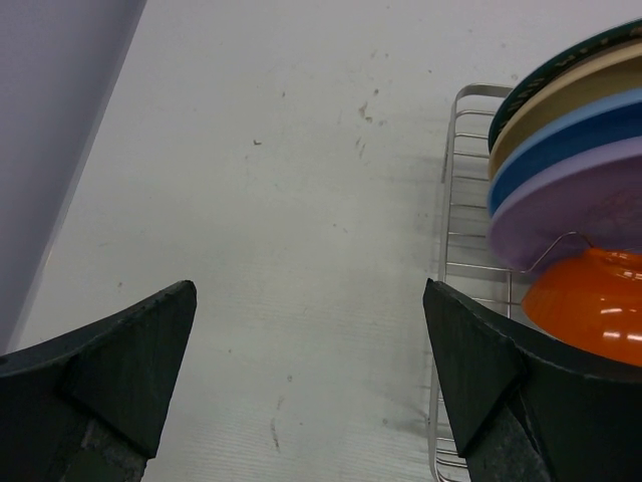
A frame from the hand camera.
Input: Was the camera aimed too far right to have the dish rack at 468,268 centred?
Output: No
Input: Once the photo is flipped top to bottom, which side of the frame holds the orange bowl at 585,300, left or right?
Output: Right
